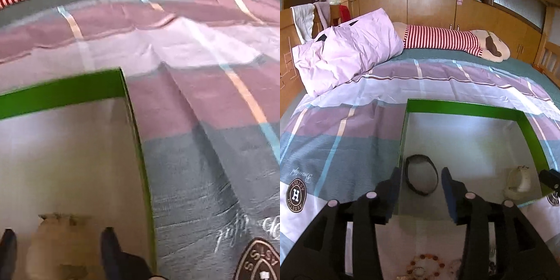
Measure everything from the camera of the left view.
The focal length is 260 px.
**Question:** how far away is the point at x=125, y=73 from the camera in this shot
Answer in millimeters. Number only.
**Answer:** 354

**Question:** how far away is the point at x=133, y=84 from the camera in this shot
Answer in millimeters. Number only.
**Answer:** 334

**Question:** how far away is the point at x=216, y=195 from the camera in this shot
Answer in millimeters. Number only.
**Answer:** 220

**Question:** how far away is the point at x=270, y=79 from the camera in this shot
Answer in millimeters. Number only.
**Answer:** 333

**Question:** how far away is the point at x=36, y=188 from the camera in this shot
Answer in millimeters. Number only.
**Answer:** 233

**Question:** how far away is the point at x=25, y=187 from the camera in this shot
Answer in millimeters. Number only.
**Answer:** 234

